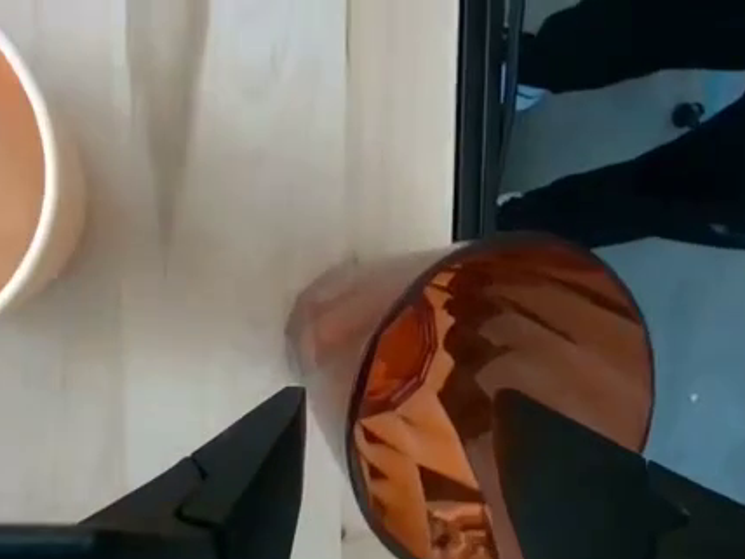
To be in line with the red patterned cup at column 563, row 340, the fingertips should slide 5.5 cm to the right.
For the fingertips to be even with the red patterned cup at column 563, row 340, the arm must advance 6.8 cm.
